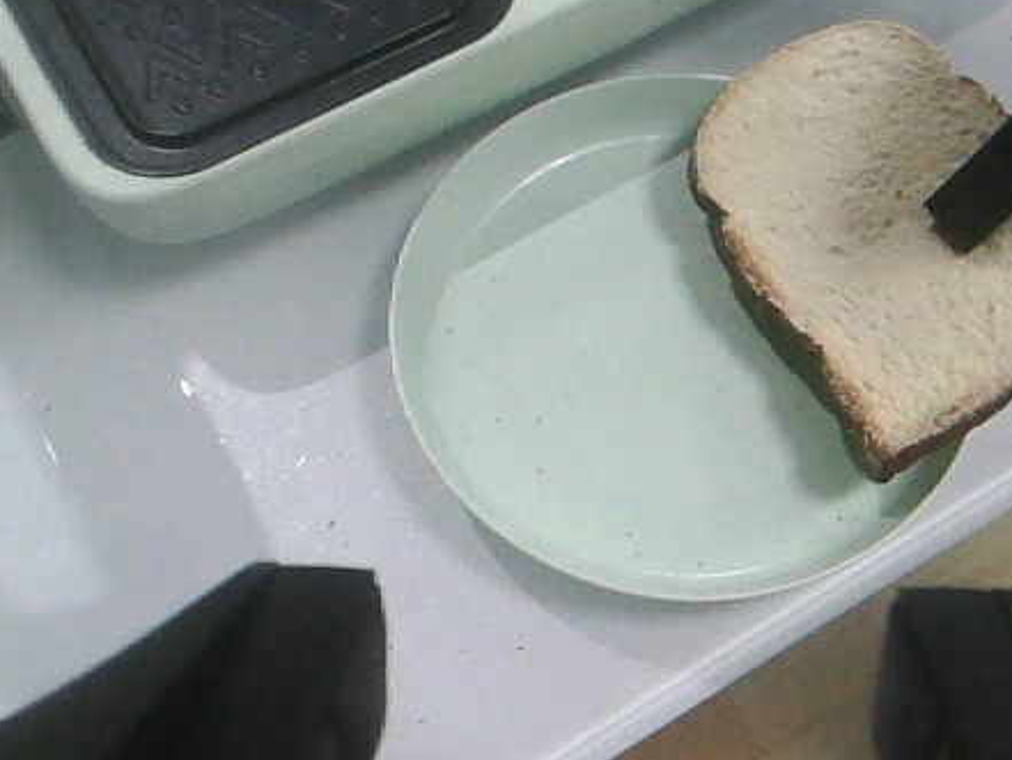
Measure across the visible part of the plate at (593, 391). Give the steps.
Actual span ~ 17.4 cm
Edge pixels: (491, 135), (778, 589)
Apparent span = sqrt((778 - 491)**2 + (589 - 135)**2) = 537 px
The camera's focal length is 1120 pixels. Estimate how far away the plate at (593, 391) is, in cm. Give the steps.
Depth = focal length * actual span / apparent span = 1120 * 17.4 / 537 = 36.3 cm
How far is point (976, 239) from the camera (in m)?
0.336
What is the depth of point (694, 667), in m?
0.321
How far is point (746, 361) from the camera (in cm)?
36.1
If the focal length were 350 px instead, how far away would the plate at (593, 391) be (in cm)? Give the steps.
Depth = focal length * actual span / apparent span = 350 * 17.4 / 537 = 11.3 cm
